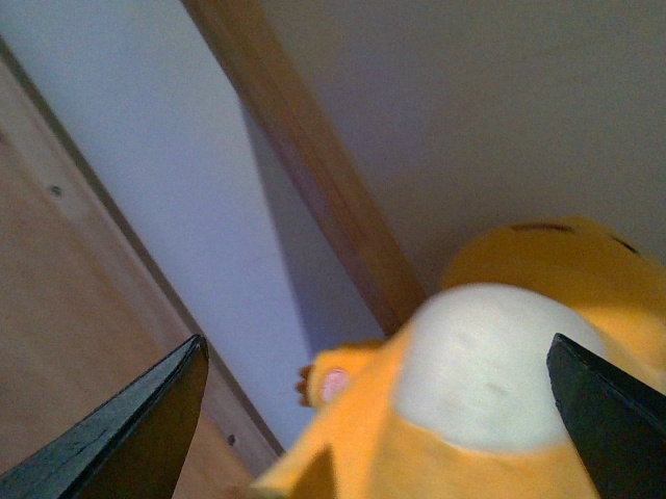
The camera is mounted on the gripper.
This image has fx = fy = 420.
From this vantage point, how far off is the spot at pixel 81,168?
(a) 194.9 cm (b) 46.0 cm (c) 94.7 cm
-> b
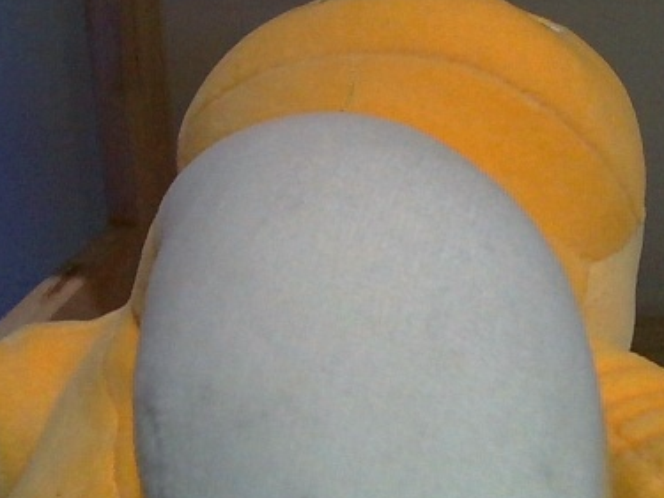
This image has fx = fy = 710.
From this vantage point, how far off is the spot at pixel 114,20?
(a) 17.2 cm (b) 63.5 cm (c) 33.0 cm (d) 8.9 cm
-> c
